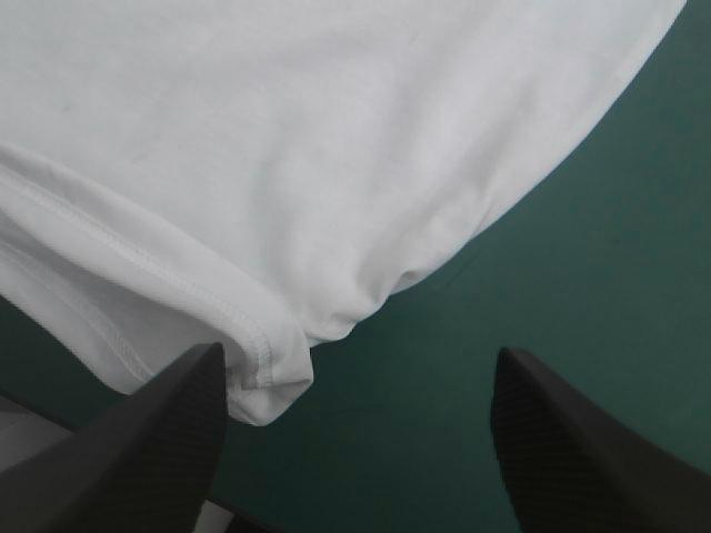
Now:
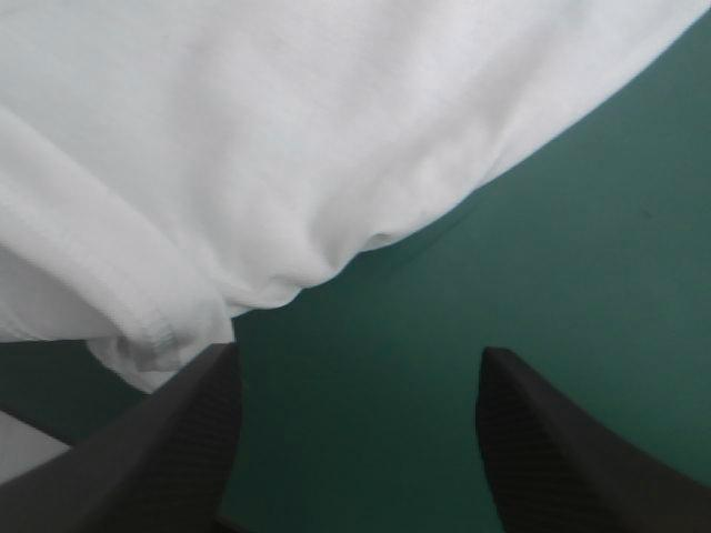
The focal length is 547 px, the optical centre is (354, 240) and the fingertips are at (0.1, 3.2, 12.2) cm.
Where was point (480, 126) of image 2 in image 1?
[471, 189]
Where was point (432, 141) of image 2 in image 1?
[438, 204]
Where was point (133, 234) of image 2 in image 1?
[239, 282]
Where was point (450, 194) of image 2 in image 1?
[457, 239]
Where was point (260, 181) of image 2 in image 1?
[317, 248]
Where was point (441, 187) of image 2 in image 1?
[449, 234]
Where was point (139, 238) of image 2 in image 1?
[242, 284]
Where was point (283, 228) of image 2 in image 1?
[336, 279]
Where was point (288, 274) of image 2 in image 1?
[344, 312]
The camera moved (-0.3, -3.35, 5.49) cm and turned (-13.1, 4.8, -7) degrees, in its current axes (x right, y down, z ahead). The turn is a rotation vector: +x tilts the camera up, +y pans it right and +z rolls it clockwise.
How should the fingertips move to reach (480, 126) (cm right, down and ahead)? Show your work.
In image 1: (471, 189)
Lens distortion: small
Corrected for the turn = (471, 189) rotated by (13.1, -4.8, 7) degrees = (441, 72)
Disparity in y = 72 − 126 = -54 px
Pixels from centre = 72 − 240 = -168 px
Depth = (focal length × move down − pixels from centre × move ahead) ÷ disparity = (547 × (-3.35) − (-168) × 5.49) ÷ (-54) = (-1832.45 − (-922.32)) ÷ (-54) = -910.13 ÷ (-54) = 16.9 cm
Right of the camera = (x − centre x) × depth ÷ focal length = (480 − 354) × 16.9 ÷ 547 = 3.9 cm
Down from the camera = (y − centre y) × depth ÷ focal length = (126 − 240) × 16.9 ÷ 547 = -3.5 cm
From the fingertips = (right, down, depth) − fingertips = (3.9, -3.5, 16.9) − (0.1, 3.2, 12.2) = (3.8, -6.7, 4.7) cm
If I closed now, would that point be between the fingertips? no
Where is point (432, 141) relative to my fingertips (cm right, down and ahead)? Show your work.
In image 1: (438, 204)
Lens distortion: small
Corrected for the turn = (438, 204) rotated by (13.1, -4.8, 7) degrees = (406, 84)
Disparity in y = 84 − 141 = -57 px
Pixels from centre = 84 − 240 = -156 px
Depth = (focal length × move down − pixels from centre × move ahead) ÷ disparity = (547 × (-3.35) − (-156) × 5.49) ÷ (-57) = (-1832.45 − (-856.44)) ÷ (-57) = -976.01 ÷ (-57) = 17.1 cm
Right of the camera = (x − centre x) × depth ÷ focal length = (432 − 354) × 17.1 ÷ 547 = 2.4 cm
Down from the camera = (y − centre y) × depth ÷ focal length = (141 − 240) × 17.1 ÷ 547 = -3.1 cm
From the fingertips = (right, down, depth) − fingertips = (2.4, -3.1, 17.1) − (0.1, 3.2, 12.2) = (2.3, -6.3, 4.9) cm
If I closed now, would that point be between the fingertips? no
